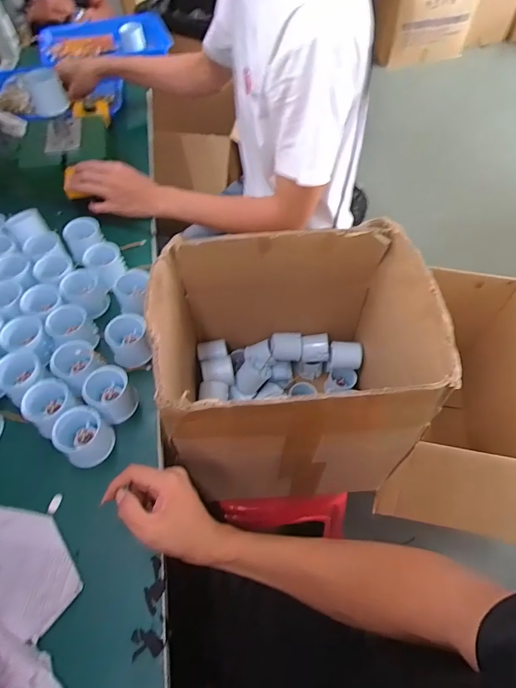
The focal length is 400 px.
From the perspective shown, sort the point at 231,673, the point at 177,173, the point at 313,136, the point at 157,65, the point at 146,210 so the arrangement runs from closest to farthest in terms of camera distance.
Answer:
the point at 231,673 → the point at 313,136 → the point at 146,210 → the point at 157,65 → the point at 177,173

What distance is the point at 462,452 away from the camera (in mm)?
803

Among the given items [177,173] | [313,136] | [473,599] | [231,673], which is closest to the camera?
[473,599]

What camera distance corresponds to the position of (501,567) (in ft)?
4.493

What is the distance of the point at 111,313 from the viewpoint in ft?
2.043

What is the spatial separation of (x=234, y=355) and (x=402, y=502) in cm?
47.1

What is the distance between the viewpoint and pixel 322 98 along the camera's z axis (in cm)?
53.2

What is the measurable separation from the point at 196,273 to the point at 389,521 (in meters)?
0.896

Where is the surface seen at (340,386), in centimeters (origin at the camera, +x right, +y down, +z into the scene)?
(16.5, 8.5, 80.7)

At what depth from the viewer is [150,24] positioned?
3.773ft

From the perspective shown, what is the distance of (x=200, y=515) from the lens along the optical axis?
409 millimetres

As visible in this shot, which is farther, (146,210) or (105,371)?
(146,210)

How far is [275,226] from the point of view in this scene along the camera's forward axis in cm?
67.5

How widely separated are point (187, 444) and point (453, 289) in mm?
907

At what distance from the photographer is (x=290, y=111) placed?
55.2cm

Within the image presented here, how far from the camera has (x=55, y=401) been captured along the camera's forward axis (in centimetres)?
51.1

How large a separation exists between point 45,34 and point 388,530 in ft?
5.526

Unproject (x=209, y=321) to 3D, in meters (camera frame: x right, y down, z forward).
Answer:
(-0.090, -0.042, 0.747)

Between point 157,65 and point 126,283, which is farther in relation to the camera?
point 157,65

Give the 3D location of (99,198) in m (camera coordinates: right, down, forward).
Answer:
(-0.284, -0.260, 0.716)

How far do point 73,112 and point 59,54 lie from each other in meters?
0.452

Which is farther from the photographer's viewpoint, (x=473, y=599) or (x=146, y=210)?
(x=146, y=210)

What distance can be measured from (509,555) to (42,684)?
1510 millimetres
